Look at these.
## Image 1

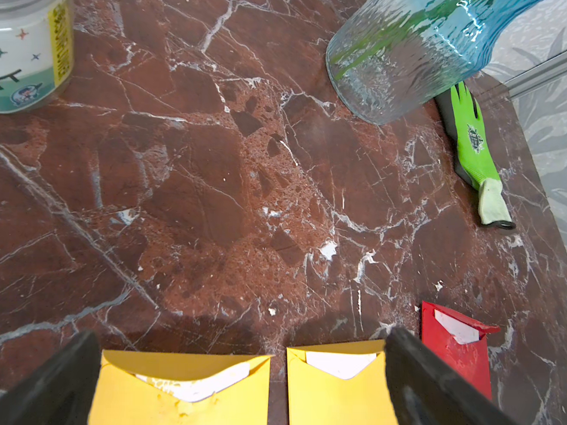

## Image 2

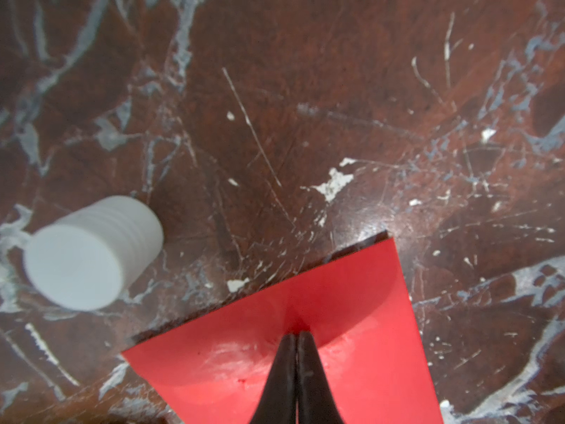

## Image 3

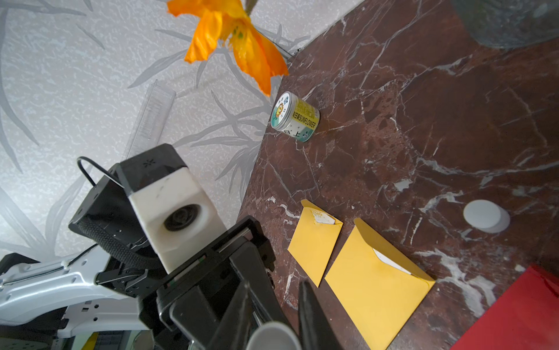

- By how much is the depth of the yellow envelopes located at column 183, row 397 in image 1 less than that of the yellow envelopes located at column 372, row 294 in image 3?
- 7.9 cm
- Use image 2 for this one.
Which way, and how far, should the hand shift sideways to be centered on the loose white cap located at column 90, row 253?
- left: 5.1 cm
